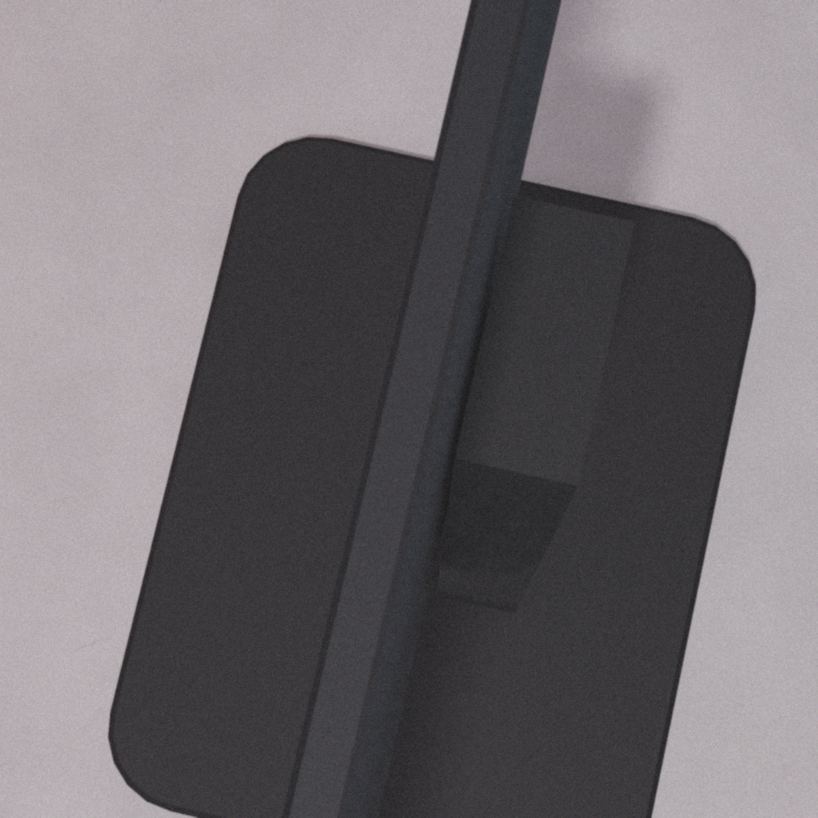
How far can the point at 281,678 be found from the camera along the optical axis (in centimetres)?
72.2

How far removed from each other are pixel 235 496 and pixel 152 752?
8.3 centimetres

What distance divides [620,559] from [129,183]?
0.658 ft

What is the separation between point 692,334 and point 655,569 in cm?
7.6

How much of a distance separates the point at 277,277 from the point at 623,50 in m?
0.14

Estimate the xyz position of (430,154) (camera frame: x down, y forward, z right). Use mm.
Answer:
(-83, 762, 7)

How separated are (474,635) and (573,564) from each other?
0.04 m

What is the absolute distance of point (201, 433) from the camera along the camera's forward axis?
73.6cm

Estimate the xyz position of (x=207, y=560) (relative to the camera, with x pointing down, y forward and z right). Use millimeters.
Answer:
(47, 728, -63)

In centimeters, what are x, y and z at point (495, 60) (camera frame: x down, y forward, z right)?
(-4.7, 31.7, 1.2)

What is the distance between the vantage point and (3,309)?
2.470ft

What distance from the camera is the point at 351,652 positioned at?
303 mm

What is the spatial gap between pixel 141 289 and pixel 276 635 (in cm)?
12.2

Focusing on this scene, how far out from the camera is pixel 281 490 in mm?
732

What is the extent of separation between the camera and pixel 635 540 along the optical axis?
0.73 metres

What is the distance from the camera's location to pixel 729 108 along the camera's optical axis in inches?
30.14

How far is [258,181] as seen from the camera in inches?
29.54

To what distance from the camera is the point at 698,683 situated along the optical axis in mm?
732
